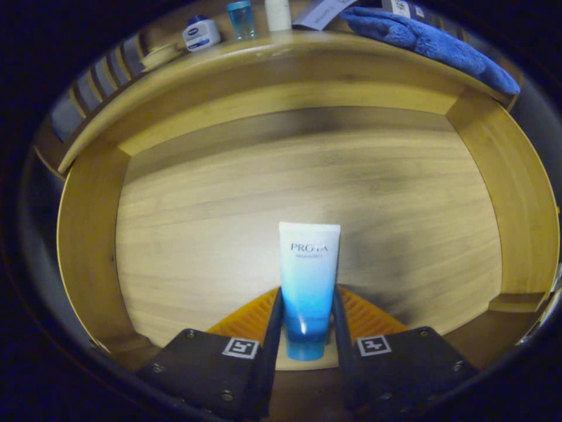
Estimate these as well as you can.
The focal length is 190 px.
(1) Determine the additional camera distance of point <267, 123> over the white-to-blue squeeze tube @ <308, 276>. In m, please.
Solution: 0.090
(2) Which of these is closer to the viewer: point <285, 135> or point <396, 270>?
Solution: point <396, 270>
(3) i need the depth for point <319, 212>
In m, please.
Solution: 0.159
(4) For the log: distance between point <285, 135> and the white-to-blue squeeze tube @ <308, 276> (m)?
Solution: 0.163
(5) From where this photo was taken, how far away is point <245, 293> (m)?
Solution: 0.145
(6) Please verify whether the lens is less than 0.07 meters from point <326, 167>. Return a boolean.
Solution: False
